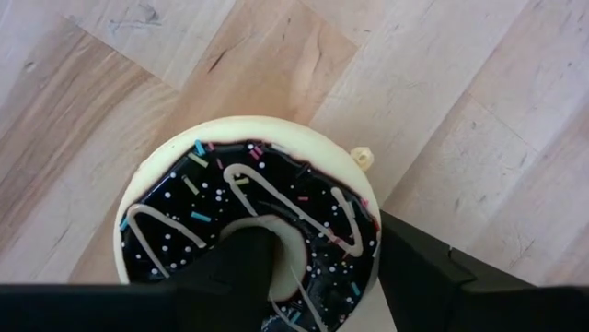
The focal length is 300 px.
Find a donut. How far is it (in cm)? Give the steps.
Location: (248, 171)
Endpoints: (133, 177), (377, 260)
Apparent span = sqrt((377 - 133)^2 + (260 - 177)^2) = 258 px
True span ≈ 7.2 cm
Distance = focal length * true span / apparent span = 300 * 7.2 / 258 = 8.4 cm
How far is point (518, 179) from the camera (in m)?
0.127
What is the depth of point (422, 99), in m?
0.113
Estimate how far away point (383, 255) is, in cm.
9.2
